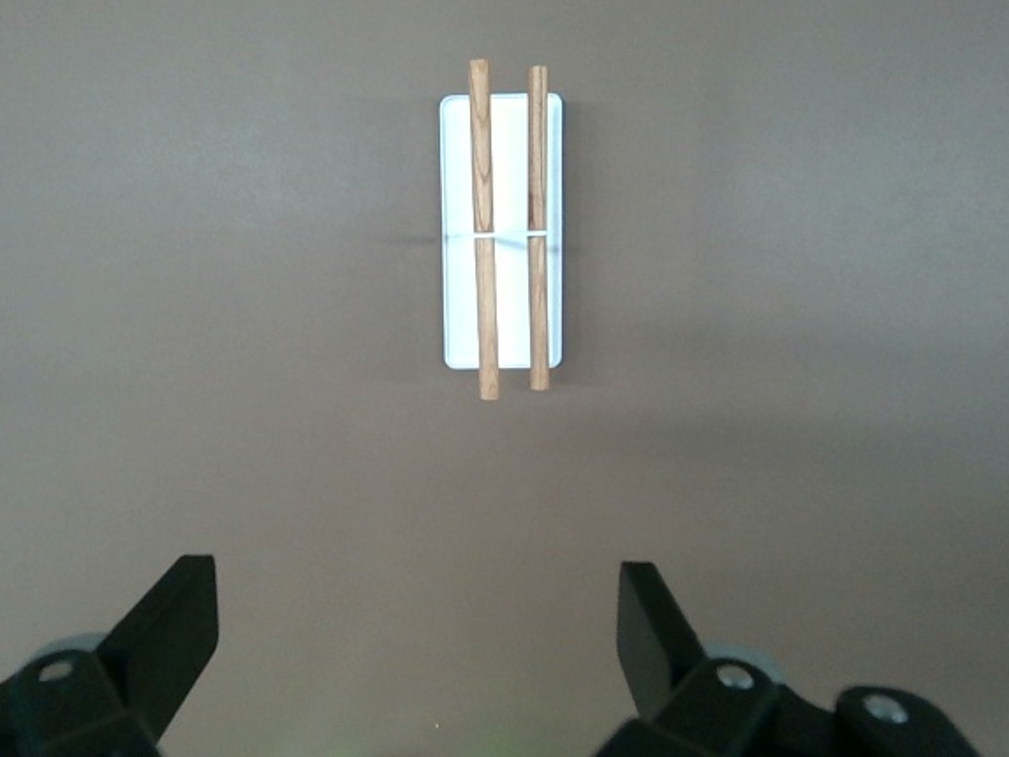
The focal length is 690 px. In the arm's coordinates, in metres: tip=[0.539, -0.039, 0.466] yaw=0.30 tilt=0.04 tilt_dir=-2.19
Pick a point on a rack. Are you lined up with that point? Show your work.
Rack: pixel (499, 231)
Where the gripper would land: (468, 355)
Error right in the picture: about 0.028 m
Error up in the picture: about 0.105 m
Picture right, in the arm's axes = (cos(yaw), sin(yaw)) = (cos(0.30), sin(0.30)) = (0.955, 0.296)
Picture up, in the arm's axes = (-sin(yaw), cos(yaw)) = (-0.296, 0.955)
Move = error right * picture right + error up * picture up = 0.028 * (0.955, 0.296) + 0.105 * (-0.296, 0.955) = (-0.004, 0.109) m
New position = tip + move = (0.539, -0.039) + (-0.004, 0.109) = (0.535, 0.070) m
Distance to move = sqrt((-0.004)^2 + 0.109^2) = 0.109 m
Lined up (within 0.02 m)? 0.109 >= 0.02, so no
